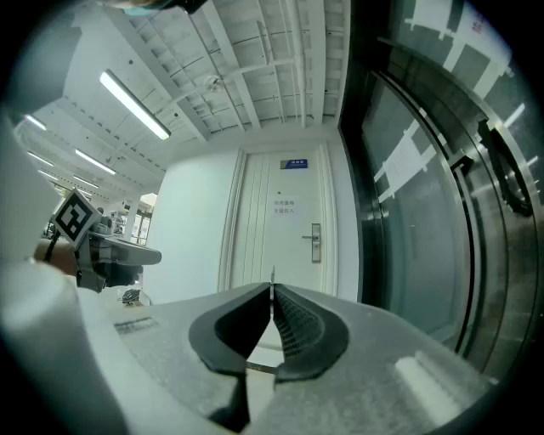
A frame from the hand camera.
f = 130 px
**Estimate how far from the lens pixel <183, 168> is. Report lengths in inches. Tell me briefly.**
The distance between the lens and pixel <183, 168> is 63.4 inches.

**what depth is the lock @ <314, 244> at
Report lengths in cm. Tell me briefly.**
The lock @ <314, 244> has a depth from the camera of 101.4 centimetres.

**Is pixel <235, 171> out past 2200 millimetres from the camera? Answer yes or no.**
no

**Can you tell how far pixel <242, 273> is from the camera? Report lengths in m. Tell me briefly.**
Pixel <242, 273> has a depth from the camera of 1.084 metres.

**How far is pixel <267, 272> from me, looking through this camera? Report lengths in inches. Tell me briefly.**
In this image, the depth of pixel <267, 272> is roughly 41.1 inches.

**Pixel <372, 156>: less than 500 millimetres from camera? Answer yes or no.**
no

